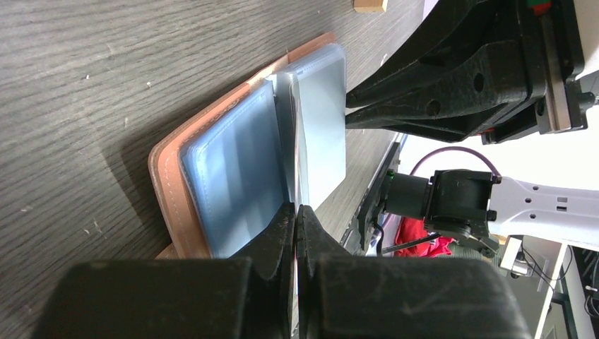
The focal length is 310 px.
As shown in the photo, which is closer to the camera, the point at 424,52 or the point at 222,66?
the point at 222,66

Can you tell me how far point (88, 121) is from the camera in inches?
3.15

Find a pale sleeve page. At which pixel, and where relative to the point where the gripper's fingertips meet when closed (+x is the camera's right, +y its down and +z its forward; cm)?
(321,120), offset (1.5, -4.7, 2.8)

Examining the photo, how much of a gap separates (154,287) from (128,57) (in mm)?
77

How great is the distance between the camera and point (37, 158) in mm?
71

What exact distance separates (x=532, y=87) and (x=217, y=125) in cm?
11.2

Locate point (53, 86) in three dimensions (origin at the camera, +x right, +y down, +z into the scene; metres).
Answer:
(-0.058, -0.020, 0.071)

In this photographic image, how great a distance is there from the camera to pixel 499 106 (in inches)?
4.79

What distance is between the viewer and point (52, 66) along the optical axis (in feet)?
0.232

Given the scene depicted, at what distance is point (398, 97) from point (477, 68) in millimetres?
55

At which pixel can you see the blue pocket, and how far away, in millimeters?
(233, 176), 122 millimeters

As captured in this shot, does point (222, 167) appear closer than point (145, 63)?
No

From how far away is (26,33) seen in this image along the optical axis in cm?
6.5

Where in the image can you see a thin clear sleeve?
[295,162]

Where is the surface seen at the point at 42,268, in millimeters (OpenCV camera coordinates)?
(-65, 25, 77)

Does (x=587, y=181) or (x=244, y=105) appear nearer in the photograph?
(x=244, y=105)

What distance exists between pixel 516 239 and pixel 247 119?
96.3 cm

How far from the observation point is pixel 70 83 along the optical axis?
0.075 meters

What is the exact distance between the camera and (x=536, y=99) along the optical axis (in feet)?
0.360

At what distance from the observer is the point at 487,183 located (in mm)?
380
